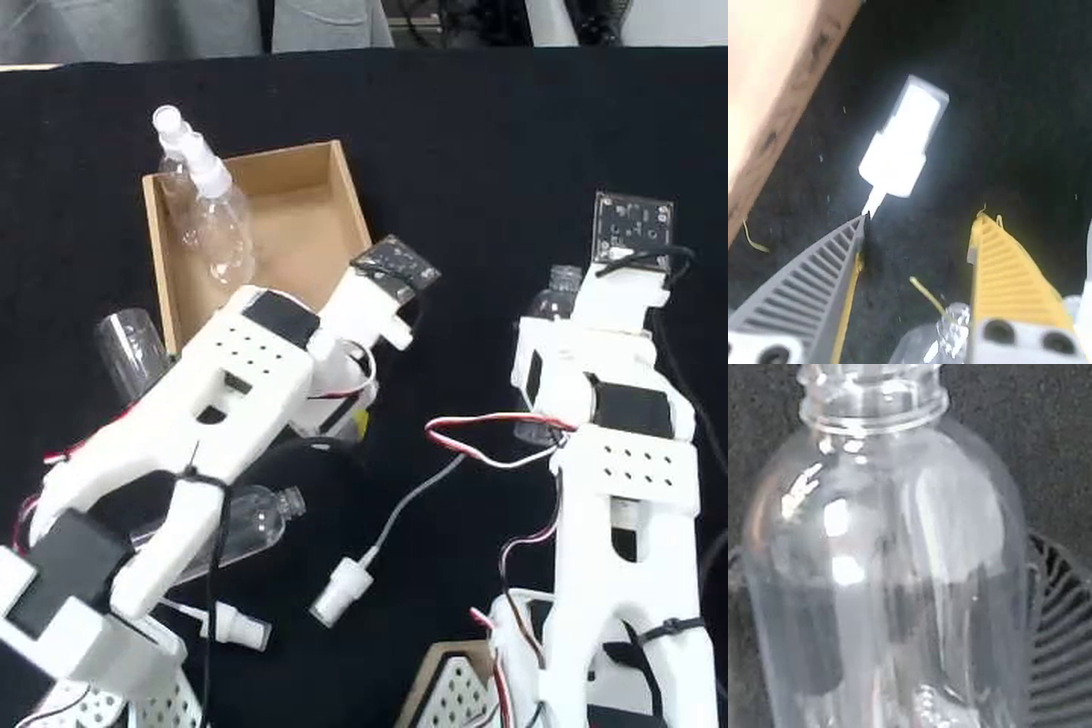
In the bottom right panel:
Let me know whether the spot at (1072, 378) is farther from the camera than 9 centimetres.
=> Yes
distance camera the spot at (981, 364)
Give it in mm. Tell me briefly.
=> From the viewpoint of this photo, the spot at (981, 364) is 208 millimetres away.
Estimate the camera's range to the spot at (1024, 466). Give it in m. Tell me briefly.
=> The spot at (1024, 466) sits 0.205 metres from the camera.
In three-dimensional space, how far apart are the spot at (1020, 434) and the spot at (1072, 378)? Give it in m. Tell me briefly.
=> Between the spot at (1020, 434) and the spot at (1072, 378), the distance is 0.023 metres.
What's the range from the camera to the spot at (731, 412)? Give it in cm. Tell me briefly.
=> The camera is separated from the spot at (731, 412) by 20.9 centimetres.
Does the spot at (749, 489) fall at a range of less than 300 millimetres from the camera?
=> Yes
